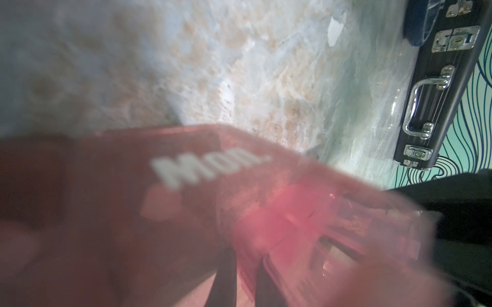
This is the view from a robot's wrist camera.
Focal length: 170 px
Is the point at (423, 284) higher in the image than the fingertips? No
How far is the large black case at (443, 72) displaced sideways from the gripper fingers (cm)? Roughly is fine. Right 31 centimeters
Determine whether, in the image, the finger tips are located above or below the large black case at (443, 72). Below
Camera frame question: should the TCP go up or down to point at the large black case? Up
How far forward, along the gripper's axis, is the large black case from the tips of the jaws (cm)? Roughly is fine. 23 centimeters
